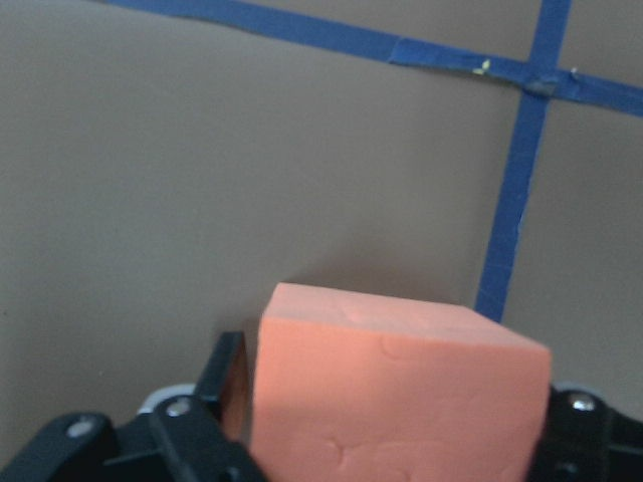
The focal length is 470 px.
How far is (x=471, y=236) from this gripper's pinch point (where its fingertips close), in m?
0.054

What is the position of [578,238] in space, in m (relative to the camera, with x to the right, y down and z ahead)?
(0.085, 0.000, 0.160)

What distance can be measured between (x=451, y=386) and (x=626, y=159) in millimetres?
115

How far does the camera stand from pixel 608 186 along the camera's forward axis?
160mm

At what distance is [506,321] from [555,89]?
8.0 centimetres

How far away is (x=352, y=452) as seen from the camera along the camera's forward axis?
9.6 cm

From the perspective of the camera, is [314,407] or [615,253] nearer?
[314,407]

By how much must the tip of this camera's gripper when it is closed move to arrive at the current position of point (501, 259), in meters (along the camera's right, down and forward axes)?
(0.047, -0.032, 0.000)

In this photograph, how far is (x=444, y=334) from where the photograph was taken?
0.338 ft

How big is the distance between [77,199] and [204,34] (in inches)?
2.71

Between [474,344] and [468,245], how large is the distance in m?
0.067

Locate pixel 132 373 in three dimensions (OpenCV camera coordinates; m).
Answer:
(-0.066, 0.044, 0.156)

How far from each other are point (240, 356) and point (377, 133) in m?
0.085

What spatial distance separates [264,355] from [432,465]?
42 mm

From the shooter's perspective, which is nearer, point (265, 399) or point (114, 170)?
point (265, 399)

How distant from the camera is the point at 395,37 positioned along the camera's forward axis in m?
0.157

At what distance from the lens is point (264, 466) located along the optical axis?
8.0 cm

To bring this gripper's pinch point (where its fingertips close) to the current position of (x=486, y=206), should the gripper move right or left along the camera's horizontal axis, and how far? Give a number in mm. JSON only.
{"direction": "right", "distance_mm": 42}

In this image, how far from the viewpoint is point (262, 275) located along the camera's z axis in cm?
15.7

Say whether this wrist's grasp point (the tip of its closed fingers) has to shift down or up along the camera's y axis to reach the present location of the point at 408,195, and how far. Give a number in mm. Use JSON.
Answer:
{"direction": "up", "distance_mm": 54}

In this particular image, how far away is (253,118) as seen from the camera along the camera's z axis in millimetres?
156

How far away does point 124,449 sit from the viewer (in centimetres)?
9.2

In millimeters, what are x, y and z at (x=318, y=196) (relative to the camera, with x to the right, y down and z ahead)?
(-4, -15, 157)

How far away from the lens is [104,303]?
0.511 ft
